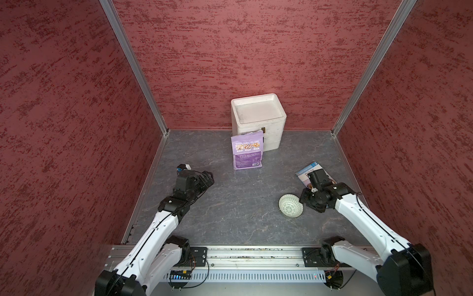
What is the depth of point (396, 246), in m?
0.418
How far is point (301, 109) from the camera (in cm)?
113.7
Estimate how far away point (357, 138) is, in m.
1.043
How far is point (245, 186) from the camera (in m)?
0.968
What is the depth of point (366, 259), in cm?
51.1
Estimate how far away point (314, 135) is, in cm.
120.9
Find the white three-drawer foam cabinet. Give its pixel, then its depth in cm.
(267, 113), 98.9 cm
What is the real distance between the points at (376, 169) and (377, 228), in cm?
56.1
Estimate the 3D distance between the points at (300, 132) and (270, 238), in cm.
72.3
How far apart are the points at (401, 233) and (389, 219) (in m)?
0.070
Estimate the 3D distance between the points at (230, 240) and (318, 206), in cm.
41.0
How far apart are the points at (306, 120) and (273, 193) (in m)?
0.565
